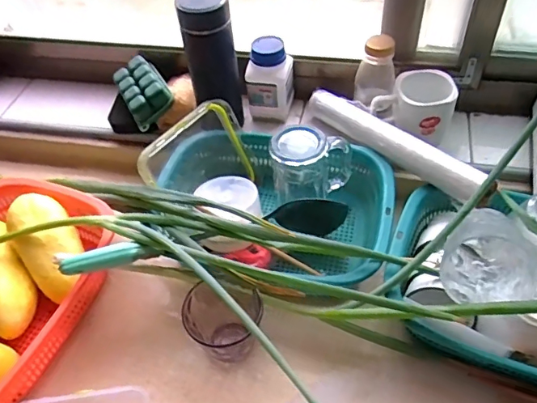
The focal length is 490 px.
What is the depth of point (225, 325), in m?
0.52
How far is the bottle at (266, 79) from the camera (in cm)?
73.1
